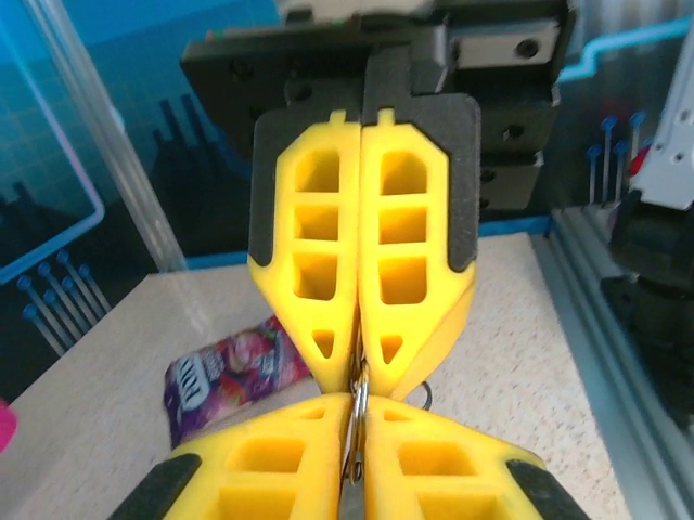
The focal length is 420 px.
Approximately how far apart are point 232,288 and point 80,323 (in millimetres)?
251

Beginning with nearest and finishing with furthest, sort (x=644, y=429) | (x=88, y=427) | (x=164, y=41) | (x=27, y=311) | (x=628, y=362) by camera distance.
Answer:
(x=644, y=429) → (x=628, y=362) → (x=88, y=427) → (x=27, y=311) → (x=164, y=41)

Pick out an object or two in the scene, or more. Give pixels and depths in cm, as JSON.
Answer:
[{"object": "purple snack packet", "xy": [232, 374], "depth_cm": 46.6}]

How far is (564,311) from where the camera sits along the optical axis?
0.475 metres

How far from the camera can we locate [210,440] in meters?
0.070

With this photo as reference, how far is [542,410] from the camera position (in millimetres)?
370

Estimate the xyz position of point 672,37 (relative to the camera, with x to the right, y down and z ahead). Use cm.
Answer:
(41.9, -28.6, 53.8)

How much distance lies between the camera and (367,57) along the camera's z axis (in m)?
0.101

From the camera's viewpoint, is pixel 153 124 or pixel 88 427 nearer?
pixel 88 427

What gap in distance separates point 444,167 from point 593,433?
0.349m

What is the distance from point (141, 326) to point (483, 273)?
524 mm

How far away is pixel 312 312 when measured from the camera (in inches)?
3.63

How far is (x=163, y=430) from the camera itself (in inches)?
18.02

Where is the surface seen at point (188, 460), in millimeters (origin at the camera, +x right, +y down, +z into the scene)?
(-24, 31, 64)

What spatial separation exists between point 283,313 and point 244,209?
2.411 ft

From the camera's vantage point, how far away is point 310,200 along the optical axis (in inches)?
3.72

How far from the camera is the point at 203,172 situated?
77.3cm
